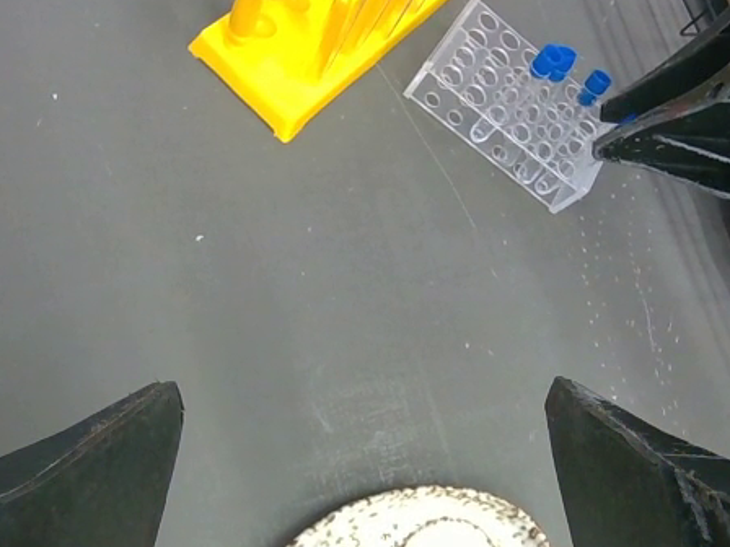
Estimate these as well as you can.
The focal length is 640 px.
What's the depth of the point at [711, 525] in this frame?

0.076 meters.

Checking: how far is the point at [266, 427] from my camera right now?

0.328 meters.

Tell me the distance between the camera and the point at [561, 360].

0.408 meters.

How far does the camera sit from the point at [725, 87]?

0.301 meters.

Check: the point at [457, 448] nearer than 0.8 meters to camera? Return a boolean.

True

Report the depth value at the point at [729, 205].

0.513 meters.

Tell me the distance between the point at [729, 205] and the point at [711, 525].

0.509 meters.

For this image, determine the depth of the point at [505, 44].

0.441 meters.

